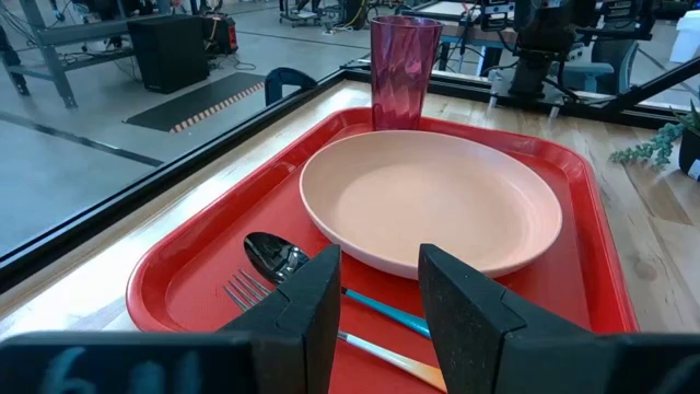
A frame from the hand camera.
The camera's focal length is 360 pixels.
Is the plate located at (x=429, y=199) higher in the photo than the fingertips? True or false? True.
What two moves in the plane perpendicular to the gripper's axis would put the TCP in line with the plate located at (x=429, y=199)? 72 millimetres to the right / 75 millimetres down.
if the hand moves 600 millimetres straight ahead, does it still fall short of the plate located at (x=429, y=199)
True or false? False.
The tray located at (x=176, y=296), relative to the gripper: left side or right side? Left.
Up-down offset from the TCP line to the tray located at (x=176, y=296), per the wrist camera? 107 millimetres down.
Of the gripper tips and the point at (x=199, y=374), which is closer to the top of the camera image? The gripper tips.
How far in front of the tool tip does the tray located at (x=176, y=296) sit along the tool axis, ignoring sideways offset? 132 millimetres.
